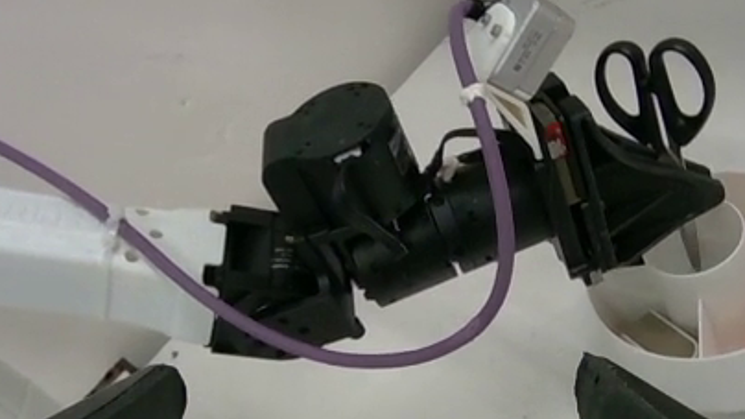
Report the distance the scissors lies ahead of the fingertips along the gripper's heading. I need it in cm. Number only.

22.9

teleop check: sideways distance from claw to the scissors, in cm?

14.5 right

